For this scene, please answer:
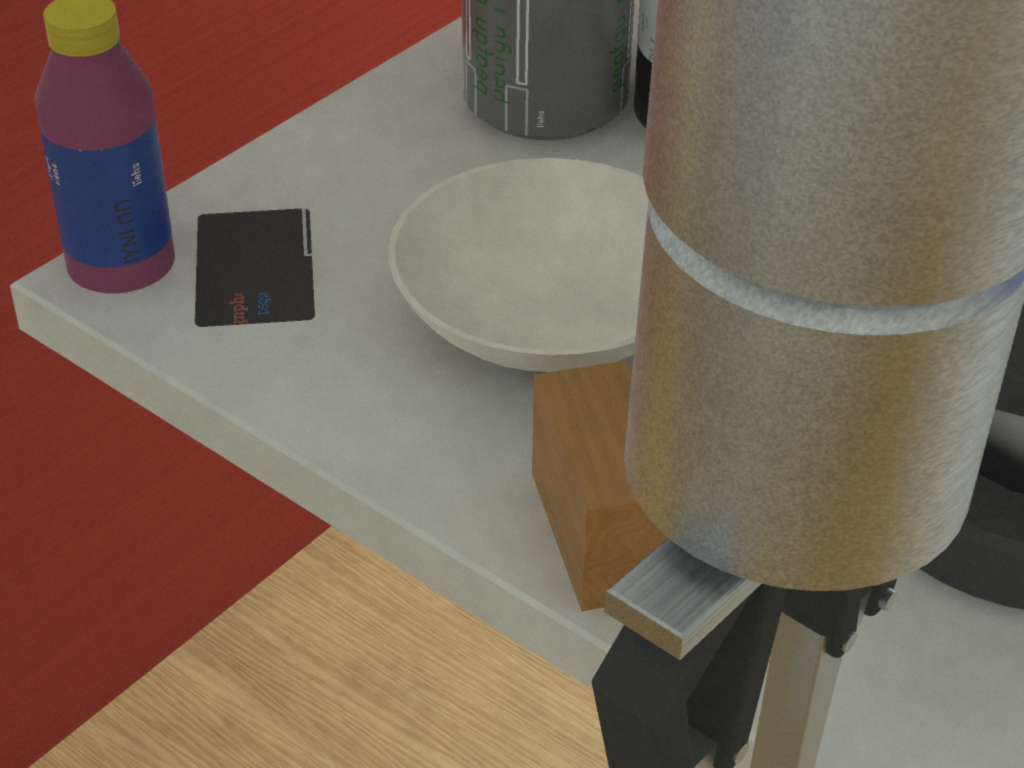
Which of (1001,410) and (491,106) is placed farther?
(491,106)

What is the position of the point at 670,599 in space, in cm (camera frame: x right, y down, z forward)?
(2.6, 3.5, 29.4)

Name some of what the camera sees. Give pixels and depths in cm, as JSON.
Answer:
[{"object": "card", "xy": [254, 268], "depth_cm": 84.8}, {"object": "bottle", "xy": [102, 152], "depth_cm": 78.4}]

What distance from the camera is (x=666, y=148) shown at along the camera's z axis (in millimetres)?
260

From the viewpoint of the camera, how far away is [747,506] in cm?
28.4

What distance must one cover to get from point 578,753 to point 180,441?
444 millimetres

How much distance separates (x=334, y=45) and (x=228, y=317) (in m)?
0.720

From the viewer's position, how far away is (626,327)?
2.667ft

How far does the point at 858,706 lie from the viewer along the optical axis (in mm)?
658

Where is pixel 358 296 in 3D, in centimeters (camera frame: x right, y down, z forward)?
(-7.1, -4.0, 83.5)

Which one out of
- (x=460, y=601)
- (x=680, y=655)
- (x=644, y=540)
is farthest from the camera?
(x=460, y=601)

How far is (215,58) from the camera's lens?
4.560 feet

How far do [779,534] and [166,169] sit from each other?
117.2 centimetres

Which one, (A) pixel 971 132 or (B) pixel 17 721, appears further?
(B) pixel 17 721

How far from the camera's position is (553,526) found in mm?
719

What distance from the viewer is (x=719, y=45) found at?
0.240 m

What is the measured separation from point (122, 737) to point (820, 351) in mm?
1446

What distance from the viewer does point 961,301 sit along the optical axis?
0.857 feet
